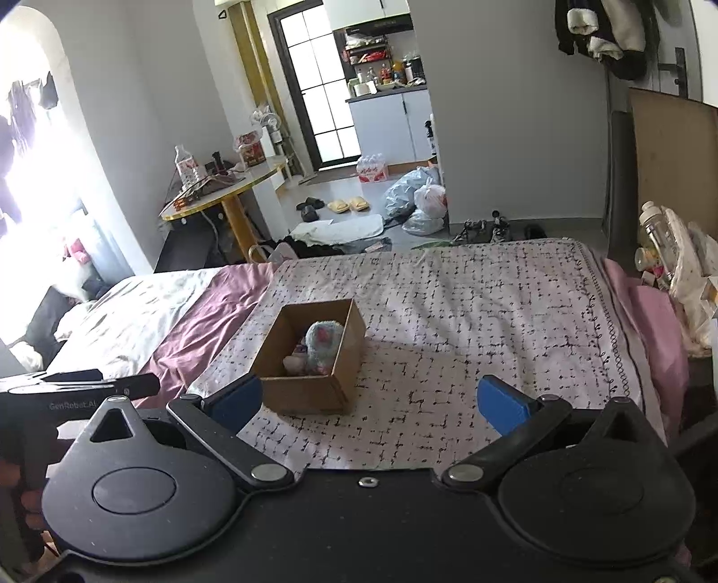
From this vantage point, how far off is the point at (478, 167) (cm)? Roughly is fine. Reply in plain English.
The camera sees the point at (478, 167) at a depth of 155 cm.
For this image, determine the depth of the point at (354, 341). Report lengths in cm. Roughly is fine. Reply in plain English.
The point at (354, 341) is at a depth of 57 cm.
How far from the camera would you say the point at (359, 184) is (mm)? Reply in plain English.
From where the picture was taken, the point at (359, 184) is about 2836 mm away.
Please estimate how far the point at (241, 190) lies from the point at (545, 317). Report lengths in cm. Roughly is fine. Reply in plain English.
A straight line from the point at (241, 190) to the point at (545, 317) would be 95 cm long.
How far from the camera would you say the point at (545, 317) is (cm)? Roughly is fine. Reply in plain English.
The camera sees the point at (545, 317) at a depth of 57 cm.
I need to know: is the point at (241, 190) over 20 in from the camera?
Yes
